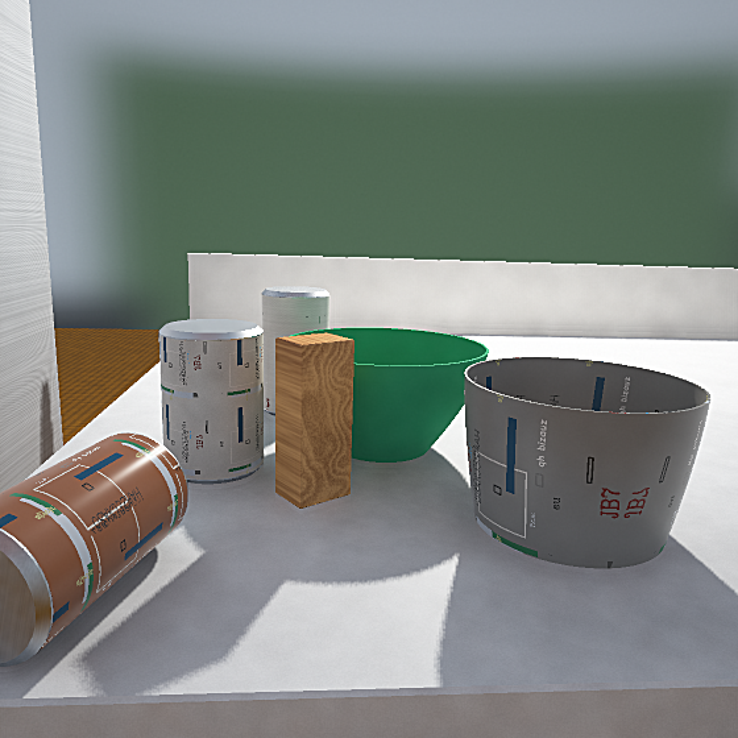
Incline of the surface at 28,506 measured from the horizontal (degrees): 17
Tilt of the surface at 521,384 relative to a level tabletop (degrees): 85
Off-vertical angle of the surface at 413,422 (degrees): 29
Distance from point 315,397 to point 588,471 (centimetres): 17.2
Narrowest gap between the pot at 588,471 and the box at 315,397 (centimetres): 7.4
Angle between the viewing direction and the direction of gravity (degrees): 77
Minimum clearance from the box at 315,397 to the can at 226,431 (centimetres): 3.3
